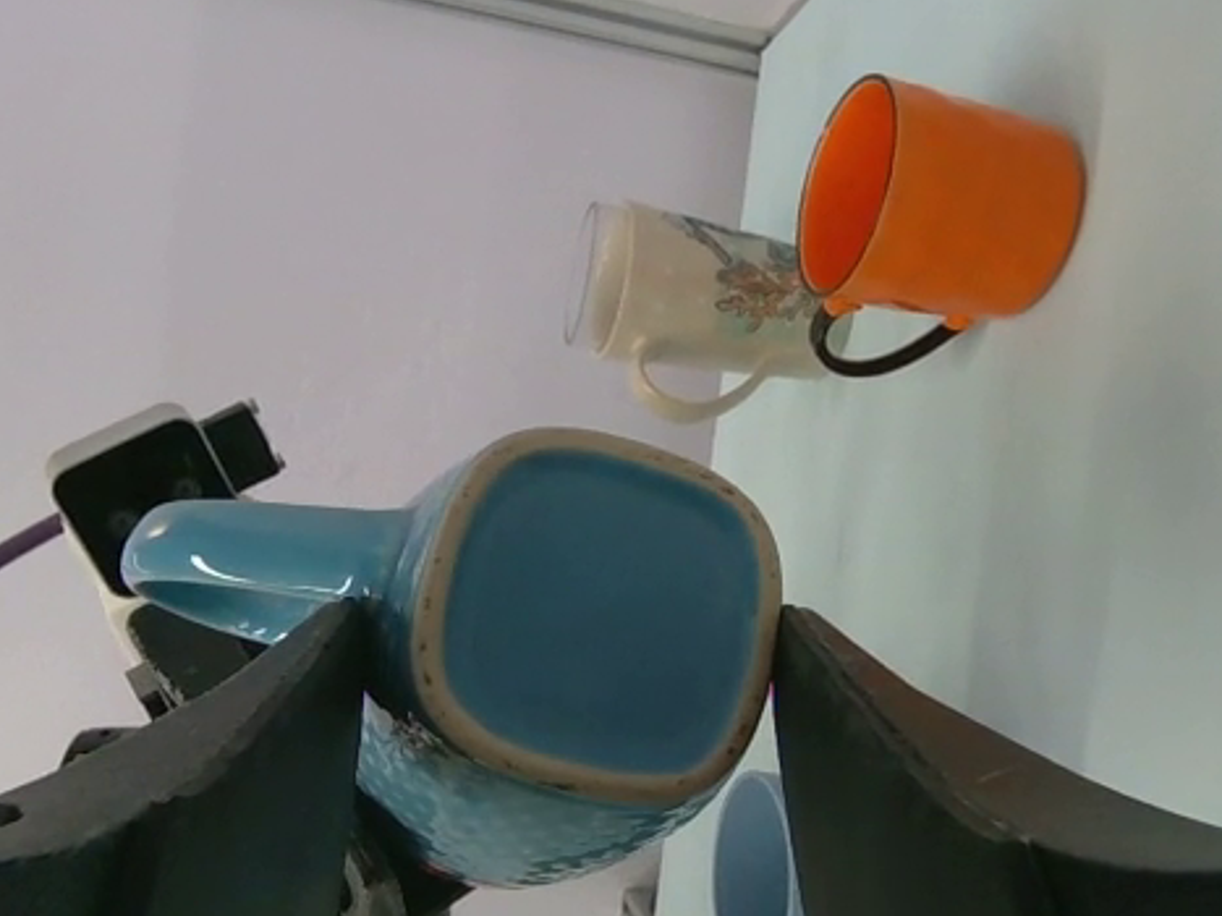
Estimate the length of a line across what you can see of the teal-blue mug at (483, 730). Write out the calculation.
Physical size: about 6.1 cm
Edges: (434, 485), (515, 885)
Size in the image = sqrt((515 - 434)^2 + (885 - 485)^2) = 408 px
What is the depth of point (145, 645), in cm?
25.3
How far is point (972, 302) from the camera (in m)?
0.418
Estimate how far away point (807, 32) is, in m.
0.730
